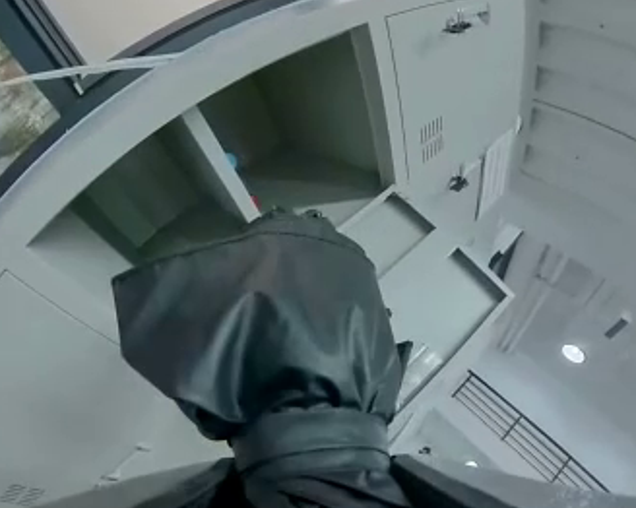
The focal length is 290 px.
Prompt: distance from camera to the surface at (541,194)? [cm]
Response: 168.6 centimetres from the camera.

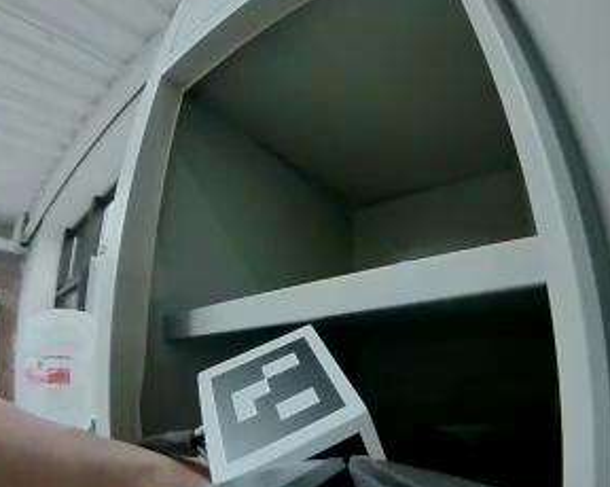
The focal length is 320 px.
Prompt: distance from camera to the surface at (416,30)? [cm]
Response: 25.1 centimetres from the camera.

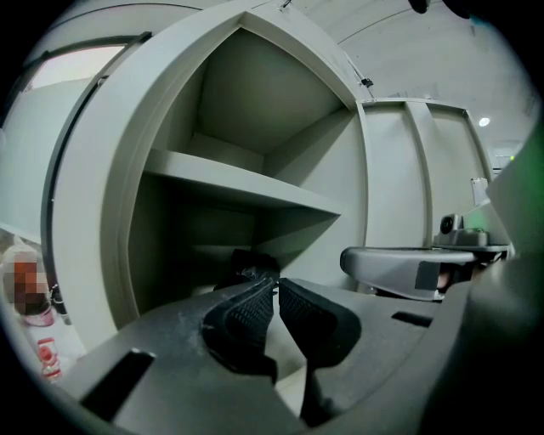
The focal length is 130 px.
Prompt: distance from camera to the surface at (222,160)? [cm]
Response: 43.2 centimetres from the camera.

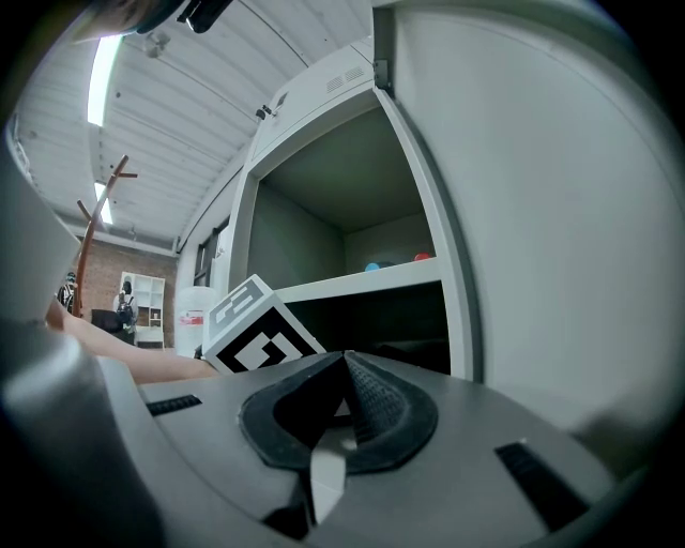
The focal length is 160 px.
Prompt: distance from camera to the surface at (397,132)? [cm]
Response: 10.6 centimetres from the camera.

